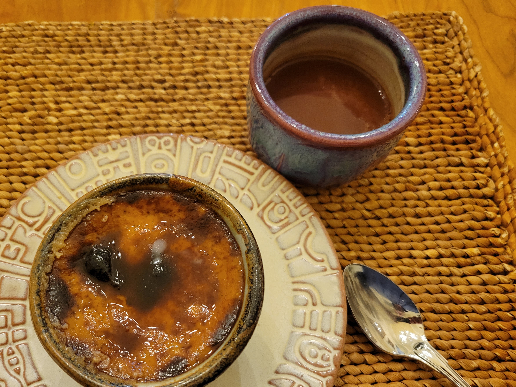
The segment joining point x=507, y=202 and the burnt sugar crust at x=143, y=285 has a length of 8.2 inches.
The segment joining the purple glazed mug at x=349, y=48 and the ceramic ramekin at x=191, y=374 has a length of 7.4 inches.
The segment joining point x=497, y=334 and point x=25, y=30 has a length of 12.9 inches.
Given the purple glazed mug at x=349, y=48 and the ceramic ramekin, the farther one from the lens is the purple glazed mug.
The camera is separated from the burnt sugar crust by 9.4 inches.
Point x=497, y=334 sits 10.8 inches from the camera.
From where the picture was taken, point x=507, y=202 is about 11.7 inches away.
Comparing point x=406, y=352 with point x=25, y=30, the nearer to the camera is point x=406, y=352.
